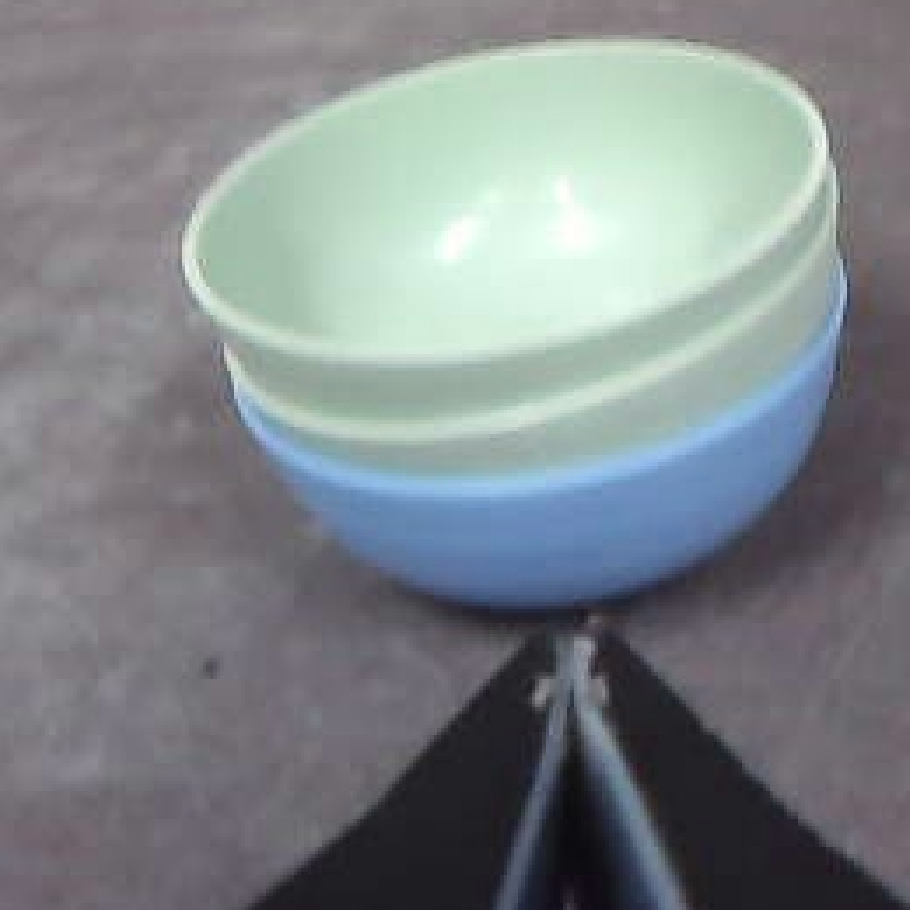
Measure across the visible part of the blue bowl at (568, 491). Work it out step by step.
Actual span ≈ 10.4 cm
Edges: (319, 517), (820, 418)
Span in the image = √((820 − 319)² + (517 − 418)²) = 511 px
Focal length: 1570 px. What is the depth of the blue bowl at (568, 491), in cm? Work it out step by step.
Distance = focal length × actual span ÷ span in the image = 1570 × 10.4 ÷ 511 = 32.0 cm
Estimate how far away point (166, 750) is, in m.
0.324
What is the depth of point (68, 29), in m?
0.747
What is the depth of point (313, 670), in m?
0.339
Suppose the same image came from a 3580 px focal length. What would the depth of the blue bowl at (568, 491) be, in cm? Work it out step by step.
Distance = focal length × actual span ÷ span in the image = 3580 × 10.4 ÷ 511 = 72.9 cm
